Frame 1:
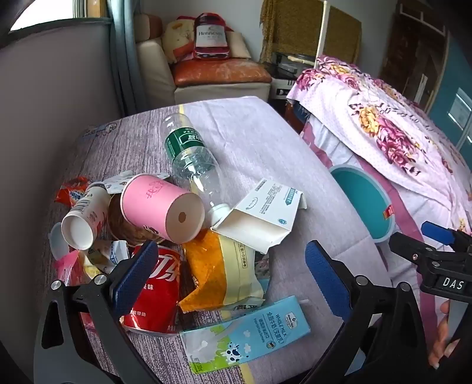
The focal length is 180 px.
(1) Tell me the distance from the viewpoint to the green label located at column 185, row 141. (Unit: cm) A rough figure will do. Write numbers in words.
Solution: Twenty-five centimetres.
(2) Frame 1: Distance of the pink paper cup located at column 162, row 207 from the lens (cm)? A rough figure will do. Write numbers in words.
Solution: Sixteen centimetres.
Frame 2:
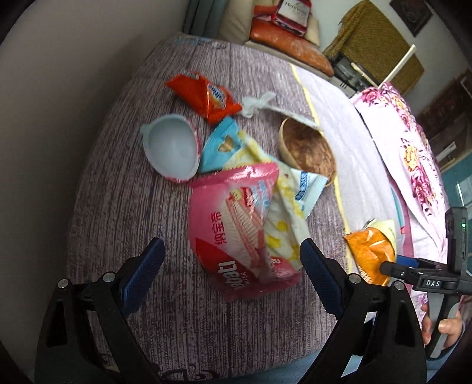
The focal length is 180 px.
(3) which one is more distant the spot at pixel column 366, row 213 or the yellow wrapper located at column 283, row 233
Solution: The spot at pixel column 366, row 213.
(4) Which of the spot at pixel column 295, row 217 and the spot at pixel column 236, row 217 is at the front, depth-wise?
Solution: The spot at pixel column 236, row 217.
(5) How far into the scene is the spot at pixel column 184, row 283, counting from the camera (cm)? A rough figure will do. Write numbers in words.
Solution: Fourteen centimetres.
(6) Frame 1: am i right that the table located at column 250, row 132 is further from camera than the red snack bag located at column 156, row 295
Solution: Yes.
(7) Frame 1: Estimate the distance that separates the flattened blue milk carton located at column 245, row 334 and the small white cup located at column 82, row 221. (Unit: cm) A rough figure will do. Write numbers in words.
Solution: Nineteen centimetres.
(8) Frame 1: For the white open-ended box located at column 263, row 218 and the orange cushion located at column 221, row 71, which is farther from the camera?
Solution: The orange cushion.
